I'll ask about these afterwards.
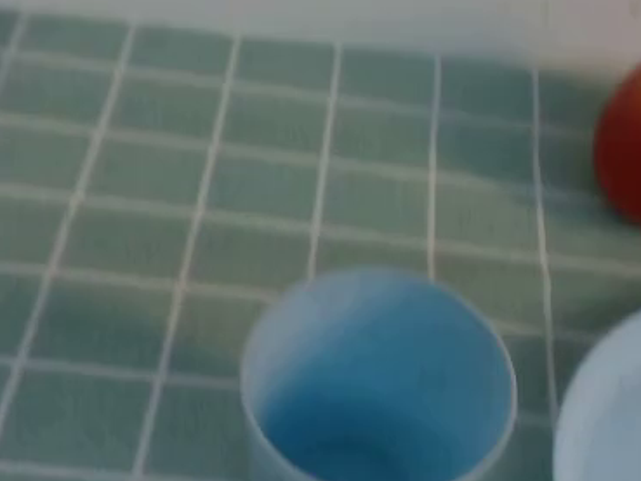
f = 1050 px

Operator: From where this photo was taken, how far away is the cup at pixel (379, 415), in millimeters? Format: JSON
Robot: {"estimate_mm": 359}
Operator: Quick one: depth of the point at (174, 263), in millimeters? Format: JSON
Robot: {"estimate_mm": 425}
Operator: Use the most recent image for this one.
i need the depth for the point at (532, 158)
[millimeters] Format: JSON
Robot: {"estimate_mm": 483}
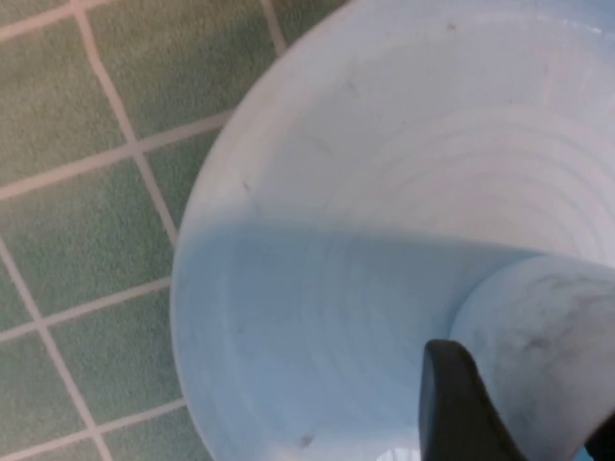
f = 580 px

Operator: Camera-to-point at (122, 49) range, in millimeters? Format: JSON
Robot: {"estimate_mm": 188}
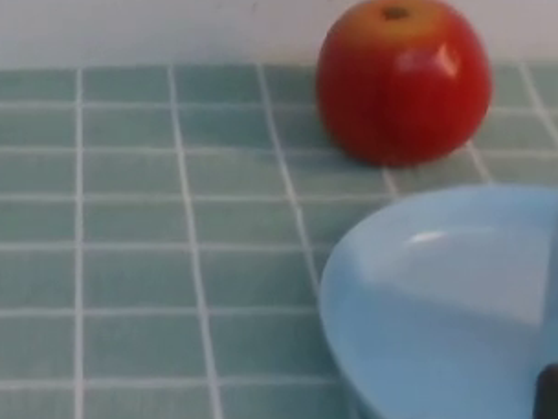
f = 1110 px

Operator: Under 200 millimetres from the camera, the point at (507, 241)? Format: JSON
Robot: {"estimate": false}
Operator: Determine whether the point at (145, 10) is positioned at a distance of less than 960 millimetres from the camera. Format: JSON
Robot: {"estimate": true}
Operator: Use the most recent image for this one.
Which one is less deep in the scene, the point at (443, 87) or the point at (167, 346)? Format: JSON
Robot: {"estimate": "point at (167, 346)"}
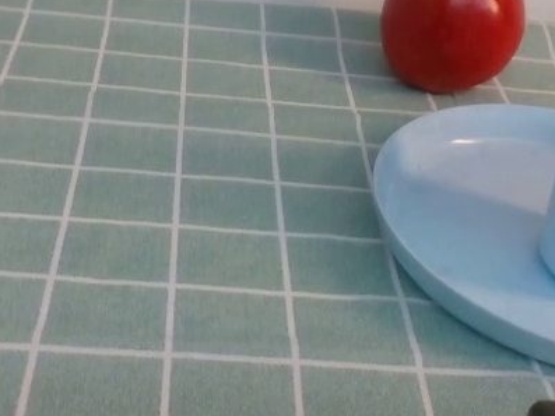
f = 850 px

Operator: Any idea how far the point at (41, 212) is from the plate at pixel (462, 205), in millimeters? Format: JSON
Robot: {"estimate_mm": 198}
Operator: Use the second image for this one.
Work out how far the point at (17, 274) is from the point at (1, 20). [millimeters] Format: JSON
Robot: {"estimate_mm": 82}
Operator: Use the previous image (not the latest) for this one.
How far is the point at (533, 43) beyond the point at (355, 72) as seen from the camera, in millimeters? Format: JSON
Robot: {"estimate_mm": 130}
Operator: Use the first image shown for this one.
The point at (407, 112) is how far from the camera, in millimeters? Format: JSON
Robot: {"estimate_mm": 497}
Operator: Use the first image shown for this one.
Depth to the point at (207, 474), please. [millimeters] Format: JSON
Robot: {"estimate_mm": 365}
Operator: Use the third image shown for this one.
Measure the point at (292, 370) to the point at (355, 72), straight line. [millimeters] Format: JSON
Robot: {"estimate_mm": 157}
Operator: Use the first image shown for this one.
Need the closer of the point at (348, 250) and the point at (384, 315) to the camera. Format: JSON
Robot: {"estimate": "point at (384, 315)"}
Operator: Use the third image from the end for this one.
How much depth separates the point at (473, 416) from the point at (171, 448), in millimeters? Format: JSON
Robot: {"estimate_mm": 131}
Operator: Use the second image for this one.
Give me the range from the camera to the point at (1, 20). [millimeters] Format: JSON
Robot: {"estimate_mm": 183}
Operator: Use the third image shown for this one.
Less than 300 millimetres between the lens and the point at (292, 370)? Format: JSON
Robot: {"estimate": false}
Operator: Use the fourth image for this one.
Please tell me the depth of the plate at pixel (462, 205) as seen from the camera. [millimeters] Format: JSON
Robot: {"estimate_mm": 415}
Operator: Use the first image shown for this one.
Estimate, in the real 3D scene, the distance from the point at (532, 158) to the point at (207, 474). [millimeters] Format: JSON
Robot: {"estimate_mm": 214}
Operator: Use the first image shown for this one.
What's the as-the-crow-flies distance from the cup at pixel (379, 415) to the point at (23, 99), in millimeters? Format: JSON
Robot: {"estimate_mm": 227}
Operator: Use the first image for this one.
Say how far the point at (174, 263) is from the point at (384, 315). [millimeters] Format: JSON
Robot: {"estimate_mm": 125}
